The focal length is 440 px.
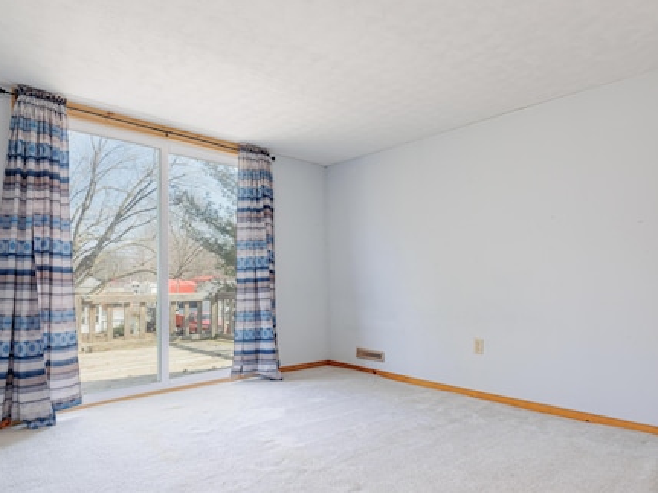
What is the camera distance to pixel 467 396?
11.3 ft

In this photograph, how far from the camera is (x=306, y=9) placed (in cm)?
216

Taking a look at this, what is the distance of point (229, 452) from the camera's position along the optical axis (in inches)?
92.5

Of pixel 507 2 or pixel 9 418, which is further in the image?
pixel 9 418

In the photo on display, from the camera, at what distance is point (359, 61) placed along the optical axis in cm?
265

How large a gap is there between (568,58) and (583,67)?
0.62 feet

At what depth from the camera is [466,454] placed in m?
2.30

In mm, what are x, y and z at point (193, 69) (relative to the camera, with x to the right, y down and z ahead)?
(-816, -1058, 2731)

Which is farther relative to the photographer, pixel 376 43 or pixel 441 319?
pixel 441 319

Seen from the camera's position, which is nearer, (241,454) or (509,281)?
(241,454)

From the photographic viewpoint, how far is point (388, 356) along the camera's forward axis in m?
4.14

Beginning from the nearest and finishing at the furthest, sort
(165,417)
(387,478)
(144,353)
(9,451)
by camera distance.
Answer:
(387,478), (9,451), (165,417), (144,353)

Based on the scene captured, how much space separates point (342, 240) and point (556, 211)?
6.99 ft

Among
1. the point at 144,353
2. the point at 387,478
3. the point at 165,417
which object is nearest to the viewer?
the point at 387,478

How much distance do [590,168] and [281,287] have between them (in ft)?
9.13

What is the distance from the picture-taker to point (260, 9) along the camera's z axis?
2.16 m

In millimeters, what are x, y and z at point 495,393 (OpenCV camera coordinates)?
(1268, 1121, 3321)

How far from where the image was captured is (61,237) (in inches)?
118

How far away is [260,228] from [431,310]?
5.63ft

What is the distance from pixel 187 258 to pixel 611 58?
3.35m

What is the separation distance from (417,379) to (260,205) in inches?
83.6

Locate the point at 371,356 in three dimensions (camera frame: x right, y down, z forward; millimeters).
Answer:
(419, 1083, 4295)

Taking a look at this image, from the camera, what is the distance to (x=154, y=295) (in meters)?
3.57
